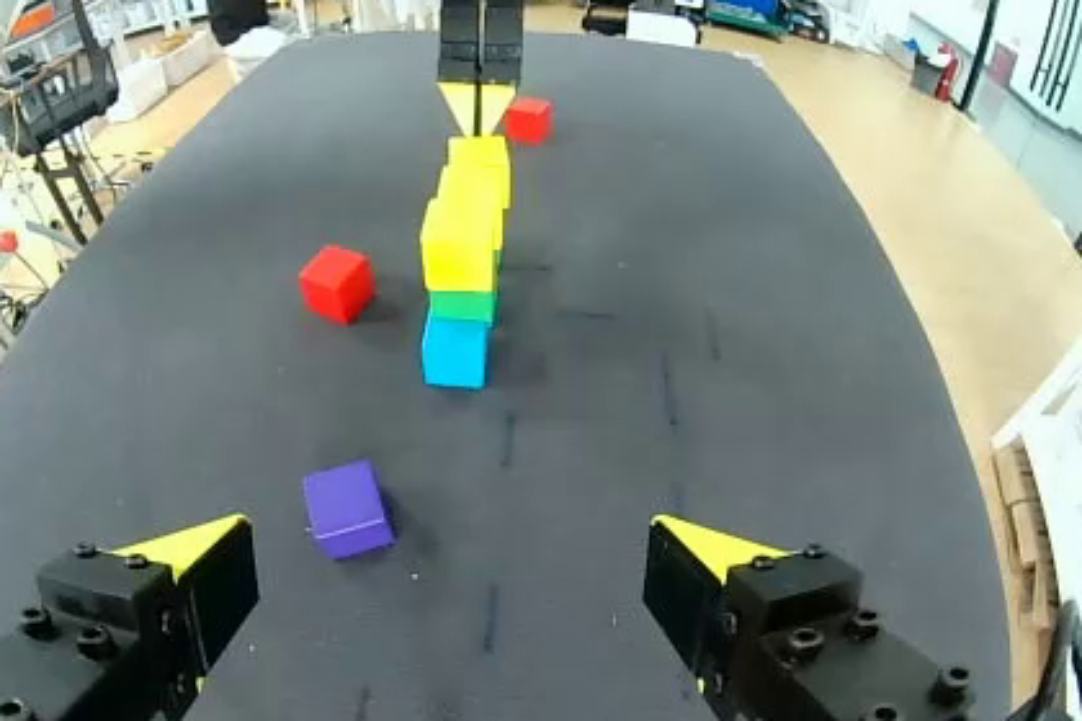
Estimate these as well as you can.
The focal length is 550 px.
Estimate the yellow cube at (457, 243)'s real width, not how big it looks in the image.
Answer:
approx. 1.2 in
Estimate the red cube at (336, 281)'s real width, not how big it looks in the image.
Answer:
approx. 1.6 in
